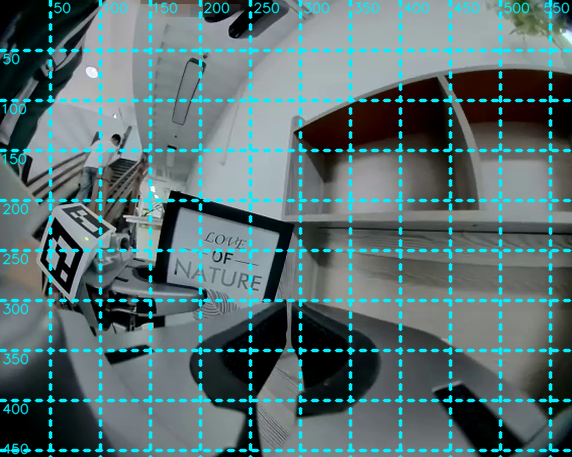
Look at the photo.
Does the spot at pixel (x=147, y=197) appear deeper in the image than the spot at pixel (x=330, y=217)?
yes
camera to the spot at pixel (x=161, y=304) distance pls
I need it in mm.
Roughly 139 mm.
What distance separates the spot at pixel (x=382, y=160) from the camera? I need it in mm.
291 mm or so.
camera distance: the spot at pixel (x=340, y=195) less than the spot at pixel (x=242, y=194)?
yes
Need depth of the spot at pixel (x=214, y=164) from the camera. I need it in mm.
Estimated at 1458 mm.
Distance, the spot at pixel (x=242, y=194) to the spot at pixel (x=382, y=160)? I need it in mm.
About 693 mm, straight-line.
